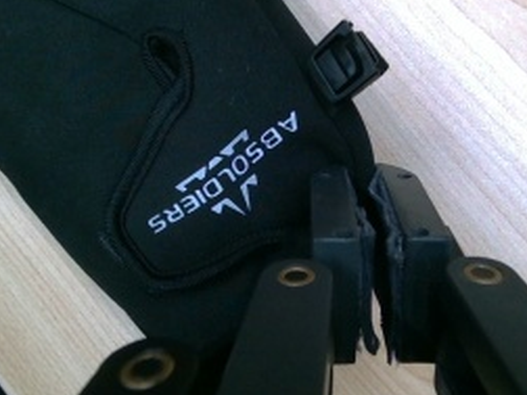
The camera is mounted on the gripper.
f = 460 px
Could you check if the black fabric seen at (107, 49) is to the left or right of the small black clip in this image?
left
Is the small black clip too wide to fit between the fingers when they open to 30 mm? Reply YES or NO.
NO
